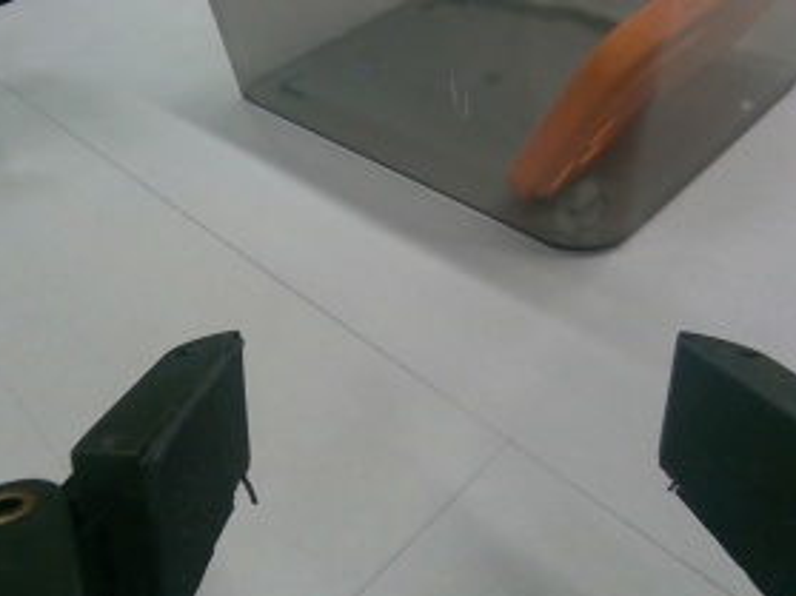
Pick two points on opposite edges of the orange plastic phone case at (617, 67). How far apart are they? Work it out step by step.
Real size ≈ 2.1 cm
Edges: (597, 43), (647, 101)
Apparent size = √((647 − 597)² + (101 − 43)²) = 77 px
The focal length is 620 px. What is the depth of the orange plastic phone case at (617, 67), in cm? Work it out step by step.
Distance = focal length × real size / apparent size = 620 × 2.1 / 77 = 16.9 cm
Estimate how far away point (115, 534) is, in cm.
6.8
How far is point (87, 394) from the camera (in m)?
0.205
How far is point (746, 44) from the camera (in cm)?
20.4
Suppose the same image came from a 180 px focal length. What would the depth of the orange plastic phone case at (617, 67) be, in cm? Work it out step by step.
Distance = focal length × real size / apparent size = 180 × 2.1 / 77 = 4.9 cm
